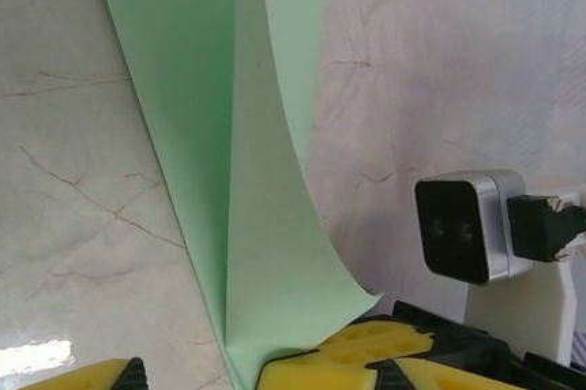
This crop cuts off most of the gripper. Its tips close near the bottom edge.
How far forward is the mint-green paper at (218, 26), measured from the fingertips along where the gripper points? 8.9 cm
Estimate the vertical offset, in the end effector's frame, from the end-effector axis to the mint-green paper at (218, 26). Up 4.6 cm
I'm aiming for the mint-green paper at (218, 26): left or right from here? Left
